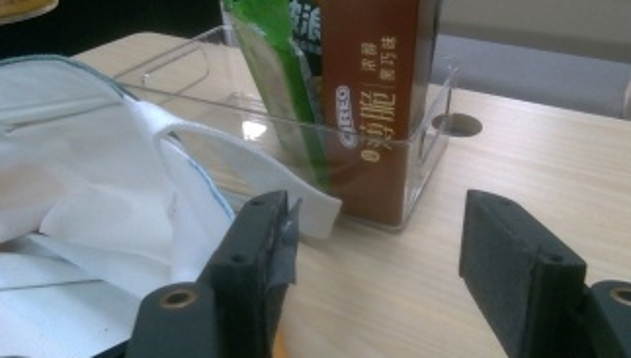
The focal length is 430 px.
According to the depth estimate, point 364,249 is 29 cm from the camera.
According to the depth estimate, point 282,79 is 27 cm from the camera.
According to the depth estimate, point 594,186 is 33 cm from the camera.
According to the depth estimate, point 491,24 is 140 cm from the camera.
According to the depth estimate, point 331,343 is 24 cm from the camera.
